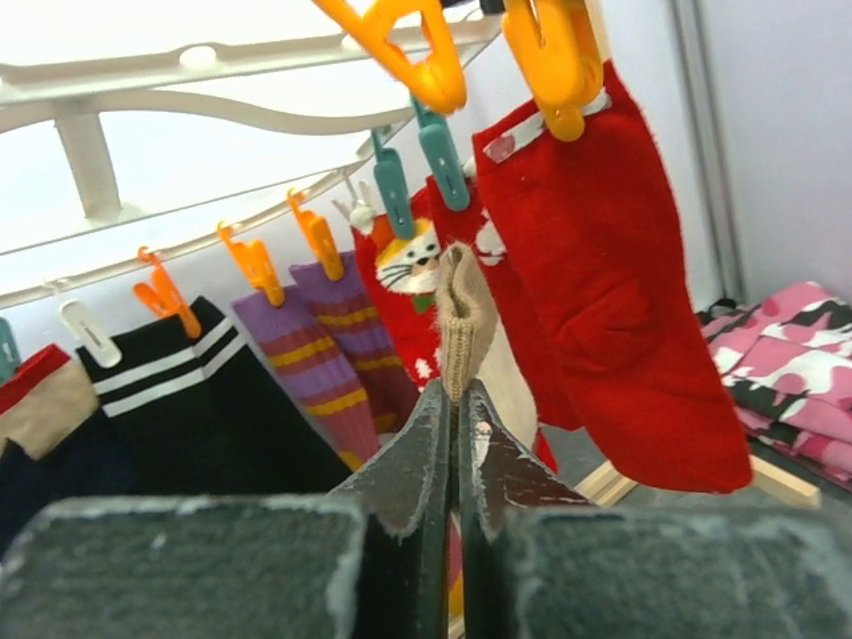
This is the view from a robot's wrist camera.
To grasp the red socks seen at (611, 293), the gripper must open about 0.073 m.
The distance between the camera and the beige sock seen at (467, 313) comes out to 0.128 m.
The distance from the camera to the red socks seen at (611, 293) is 0.258 m.
